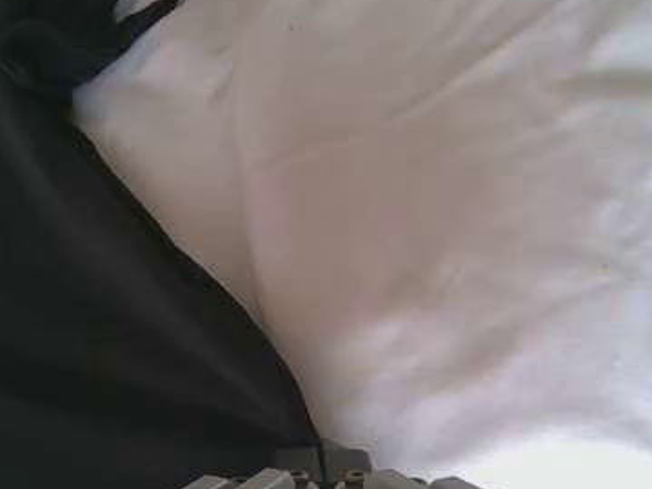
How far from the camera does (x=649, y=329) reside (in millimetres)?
223

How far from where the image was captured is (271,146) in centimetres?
34.1

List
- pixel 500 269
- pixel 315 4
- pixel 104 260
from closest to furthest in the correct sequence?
pixel 500 269 < pixel 104 260 < pixel 315 4

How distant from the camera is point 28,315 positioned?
33.8 centimetres

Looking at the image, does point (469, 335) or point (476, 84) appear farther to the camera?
point (476, 84)

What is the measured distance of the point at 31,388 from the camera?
0.309 m

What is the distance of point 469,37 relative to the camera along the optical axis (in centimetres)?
31.8

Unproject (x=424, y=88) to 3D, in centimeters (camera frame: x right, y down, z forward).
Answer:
(4.2, -6.7, 31.6)

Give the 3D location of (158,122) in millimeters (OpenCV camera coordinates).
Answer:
(-93, -67, 397)

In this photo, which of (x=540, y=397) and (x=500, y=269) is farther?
(x=500, y=269)

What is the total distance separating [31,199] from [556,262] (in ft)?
0.902

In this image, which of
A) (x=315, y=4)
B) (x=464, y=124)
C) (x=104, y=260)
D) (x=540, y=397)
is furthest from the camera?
(x=315, y=4)

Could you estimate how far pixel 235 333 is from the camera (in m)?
0.278

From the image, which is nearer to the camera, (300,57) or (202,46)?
(300,57)

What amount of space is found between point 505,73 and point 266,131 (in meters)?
0.114

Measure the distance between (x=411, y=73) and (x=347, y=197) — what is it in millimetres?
67

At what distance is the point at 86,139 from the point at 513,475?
0.307 m

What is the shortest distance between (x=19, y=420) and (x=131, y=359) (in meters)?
0.060

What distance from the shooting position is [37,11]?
52.7cm

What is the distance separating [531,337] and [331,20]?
0.674 ft

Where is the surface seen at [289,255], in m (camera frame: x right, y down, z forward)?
(-0.016, 0.005, 0.299)

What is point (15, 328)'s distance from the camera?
0.336 metres

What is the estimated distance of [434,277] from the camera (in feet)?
0.861
